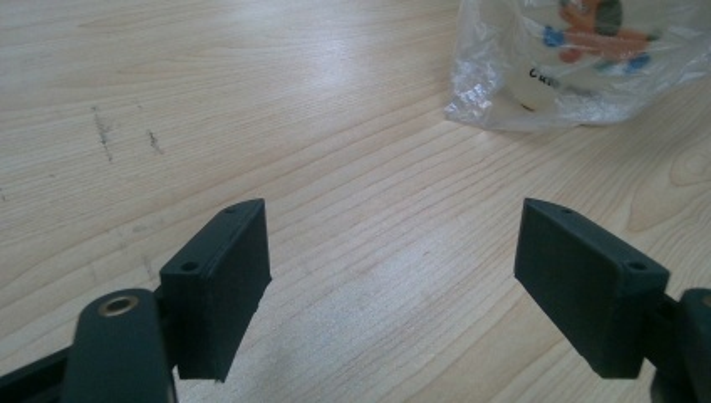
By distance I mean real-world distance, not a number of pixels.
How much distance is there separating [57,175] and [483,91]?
228mm

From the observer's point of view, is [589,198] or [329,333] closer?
[329,333]

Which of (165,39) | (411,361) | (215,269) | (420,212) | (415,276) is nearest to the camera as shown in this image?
(215,269)

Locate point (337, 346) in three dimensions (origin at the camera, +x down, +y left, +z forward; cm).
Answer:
(5.7, 0.7, 14.3)

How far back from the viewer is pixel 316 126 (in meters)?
0.208

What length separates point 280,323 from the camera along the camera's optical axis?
0.145m

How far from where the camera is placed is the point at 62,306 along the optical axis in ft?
0.455

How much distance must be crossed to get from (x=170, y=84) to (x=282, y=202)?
0.349 feet

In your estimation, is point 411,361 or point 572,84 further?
point 572,84

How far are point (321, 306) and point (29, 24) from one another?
0.825ft

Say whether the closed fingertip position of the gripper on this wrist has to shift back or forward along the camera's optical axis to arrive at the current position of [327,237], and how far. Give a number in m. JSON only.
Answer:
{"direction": "forward", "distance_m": 0.056}

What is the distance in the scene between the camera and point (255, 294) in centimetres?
8.9

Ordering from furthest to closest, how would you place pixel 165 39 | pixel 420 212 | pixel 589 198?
pixel 165 39 > pixel 589 198 > pixel 420 212

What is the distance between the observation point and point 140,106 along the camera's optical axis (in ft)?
0.655

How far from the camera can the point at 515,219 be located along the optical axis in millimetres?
190

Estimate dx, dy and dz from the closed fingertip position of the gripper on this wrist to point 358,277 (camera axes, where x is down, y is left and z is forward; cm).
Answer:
(2.6, 0.9, 4.7)

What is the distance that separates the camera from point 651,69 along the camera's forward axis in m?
0.202

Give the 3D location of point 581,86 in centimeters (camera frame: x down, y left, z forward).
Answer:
(-6.7, -13.0, 20.9)

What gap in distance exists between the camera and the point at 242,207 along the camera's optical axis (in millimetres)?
93

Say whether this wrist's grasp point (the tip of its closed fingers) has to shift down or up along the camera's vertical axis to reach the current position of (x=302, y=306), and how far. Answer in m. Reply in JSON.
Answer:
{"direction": "down", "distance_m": 0.036}

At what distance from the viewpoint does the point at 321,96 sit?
0.223 meters

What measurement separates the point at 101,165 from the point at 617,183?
0.282 meters

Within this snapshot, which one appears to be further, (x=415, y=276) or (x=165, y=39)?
(x=165, y=39)

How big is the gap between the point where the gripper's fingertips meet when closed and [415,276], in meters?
0.059

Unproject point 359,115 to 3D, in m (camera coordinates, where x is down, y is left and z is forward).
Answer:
(-0.052, -0.002, 0.218)

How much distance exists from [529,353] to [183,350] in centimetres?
13.8

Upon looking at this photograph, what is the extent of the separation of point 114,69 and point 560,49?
253 millimetres
